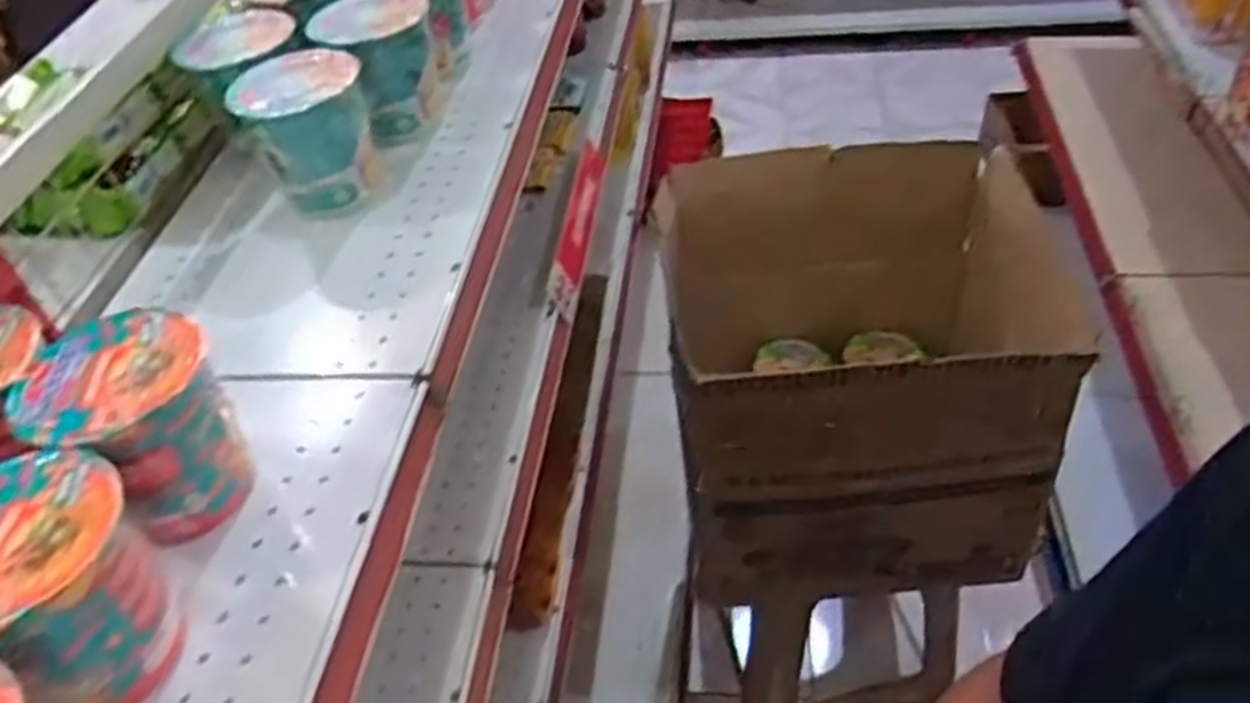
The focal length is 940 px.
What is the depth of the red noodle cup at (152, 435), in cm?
56.2
